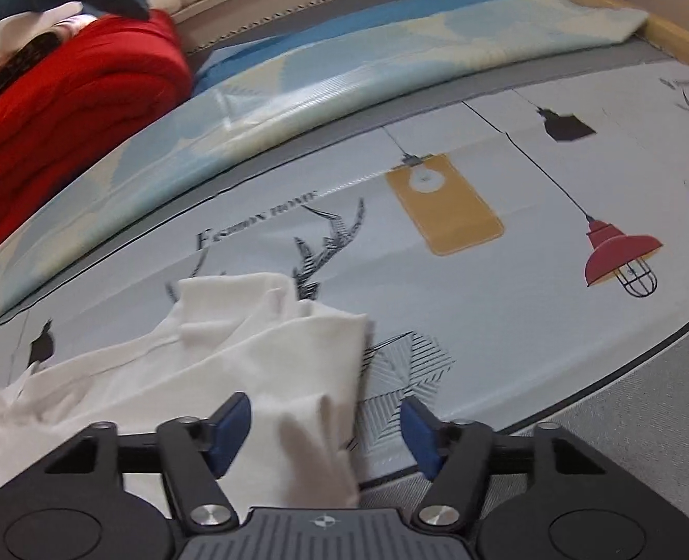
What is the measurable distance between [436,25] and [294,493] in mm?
691

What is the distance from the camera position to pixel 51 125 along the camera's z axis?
0.49 metres

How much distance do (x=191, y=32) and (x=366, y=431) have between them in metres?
1.14

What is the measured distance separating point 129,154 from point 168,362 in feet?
1.45

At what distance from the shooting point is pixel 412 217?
29.4cm

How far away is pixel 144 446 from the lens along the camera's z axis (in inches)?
2.99

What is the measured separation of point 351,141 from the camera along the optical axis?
0.38 metres

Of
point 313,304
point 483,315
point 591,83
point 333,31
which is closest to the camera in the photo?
point 483,315

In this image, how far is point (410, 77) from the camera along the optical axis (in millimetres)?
422

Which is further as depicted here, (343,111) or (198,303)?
(343,111)

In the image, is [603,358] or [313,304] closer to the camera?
[603,358]

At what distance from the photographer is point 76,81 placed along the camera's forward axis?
0.46 meters

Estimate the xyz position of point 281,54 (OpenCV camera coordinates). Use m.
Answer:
(-0.101, -0.385, 0.576)

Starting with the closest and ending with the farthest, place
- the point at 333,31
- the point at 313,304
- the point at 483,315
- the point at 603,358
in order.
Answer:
the point at 603,358, the point at 483,315, the point at 313,304, the point at 333,31

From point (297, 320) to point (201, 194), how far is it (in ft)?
0.82

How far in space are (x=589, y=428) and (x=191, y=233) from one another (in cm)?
37.1

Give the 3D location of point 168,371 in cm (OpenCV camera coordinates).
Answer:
(-13.1, 6.7, 26.4)

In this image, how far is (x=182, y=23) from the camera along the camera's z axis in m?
0.85

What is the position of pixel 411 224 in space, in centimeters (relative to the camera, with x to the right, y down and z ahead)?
(5.1, -4.2, 29.1)

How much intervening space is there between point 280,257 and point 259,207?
77 millimetres

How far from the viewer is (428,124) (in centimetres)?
36.9

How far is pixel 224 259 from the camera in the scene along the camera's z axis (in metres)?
0.33

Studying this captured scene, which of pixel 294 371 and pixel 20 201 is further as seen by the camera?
pixel 20 201
